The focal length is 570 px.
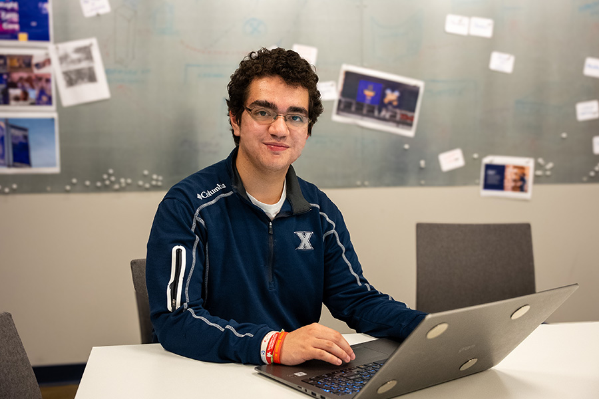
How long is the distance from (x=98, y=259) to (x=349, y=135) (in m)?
1.39

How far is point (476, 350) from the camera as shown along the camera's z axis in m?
1.02

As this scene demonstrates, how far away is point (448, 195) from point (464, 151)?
25 cm

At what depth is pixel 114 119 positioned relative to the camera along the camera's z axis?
9.02ft

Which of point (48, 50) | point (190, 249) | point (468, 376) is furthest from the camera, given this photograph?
point (48, 50)

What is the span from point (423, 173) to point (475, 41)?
0.75m

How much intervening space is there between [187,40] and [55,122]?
73cm

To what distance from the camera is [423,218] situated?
3.03 meters

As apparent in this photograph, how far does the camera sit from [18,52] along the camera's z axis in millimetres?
2658

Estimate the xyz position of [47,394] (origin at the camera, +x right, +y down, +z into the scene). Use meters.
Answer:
(-1.18, 0.92, 2.70)

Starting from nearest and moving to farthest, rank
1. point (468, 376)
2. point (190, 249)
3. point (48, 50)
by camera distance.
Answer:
point (468, 376), point (190, 249), point (48, 50)

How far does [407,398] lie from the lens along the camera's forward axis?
0.98m

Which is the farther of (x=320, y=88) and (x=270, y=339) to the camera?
(x=320, y=88)

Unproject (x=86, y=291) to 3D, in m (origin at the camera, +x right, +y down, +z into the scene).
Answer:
(-1.03, 0.45, 2.79)

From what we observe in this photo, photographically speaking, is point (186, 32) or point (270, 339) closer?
point (270, 339)

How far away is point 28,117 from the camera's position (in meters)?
2.67

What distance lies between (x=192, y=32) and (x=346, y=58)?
30.4 inches

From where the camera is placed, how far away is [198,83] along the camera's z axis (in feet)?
9.20

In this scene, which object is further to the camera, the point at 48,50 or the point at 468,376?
the point at 48,50

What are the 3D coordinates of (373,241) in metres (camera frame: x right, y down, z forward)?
(0.38, 0.22, 3.00)

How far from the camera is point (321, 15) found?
9.42ft

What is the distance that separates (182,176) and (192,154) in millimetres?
120

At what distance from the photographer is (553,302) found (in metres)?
1.06
